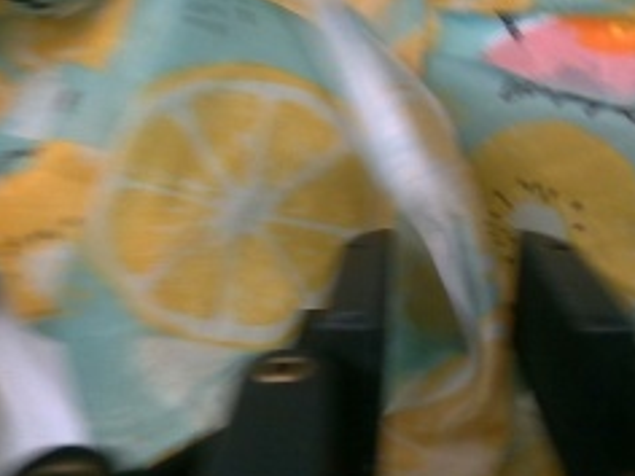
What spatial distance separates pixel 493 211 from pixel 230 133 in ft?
0.216

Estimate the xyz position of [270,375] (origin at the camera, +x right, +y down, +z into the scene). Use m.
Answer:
(-0.005, 0.016, 0.068)

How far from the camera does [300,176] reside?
135 millimetres

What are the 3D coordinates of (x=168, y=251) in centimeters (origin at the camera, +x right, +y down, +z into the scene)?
(-3.2, 0.3, 13.3)

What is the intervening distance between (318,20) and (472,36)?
0.172 ft

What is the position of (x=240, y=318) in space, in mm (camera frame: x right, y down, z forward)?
(-16, 17, 126)

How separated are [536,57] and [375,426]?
13.0 cm

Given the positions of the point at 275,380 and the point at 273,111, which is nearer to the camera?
the point at 275,380

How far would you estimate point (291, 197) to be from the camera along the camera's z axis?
0.439 feet

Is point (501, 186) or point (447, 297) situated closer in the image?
point (447, 297)

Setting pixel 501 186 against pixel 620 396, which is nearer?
pixel 620 396

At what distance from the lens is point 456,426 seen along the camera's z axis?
94 mm

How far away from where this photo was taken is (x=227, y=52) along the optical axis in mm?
152

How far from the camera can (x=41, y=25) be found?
0.614 ft

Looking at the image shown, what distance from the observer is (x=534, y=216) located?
5.37 inches

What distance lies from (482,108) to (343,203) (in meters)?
0.055

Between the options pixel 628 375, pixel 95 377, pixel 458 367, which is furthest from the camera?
pixel 95 377

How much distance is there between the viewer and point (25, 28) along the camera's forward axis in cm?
18.9

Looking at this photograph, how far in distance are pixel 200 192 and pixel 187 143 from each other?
14mm

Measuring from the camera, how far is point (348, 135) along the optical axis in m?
0.135

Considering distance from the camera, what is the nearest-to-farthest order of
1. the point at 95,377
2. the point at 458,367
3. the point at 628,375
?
1. the point at 628,375
2. the point at 458,367
3. the point at 95,377

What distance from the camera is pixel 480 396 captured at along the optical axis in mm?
94

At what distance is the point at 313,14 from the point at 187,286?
7.5cm
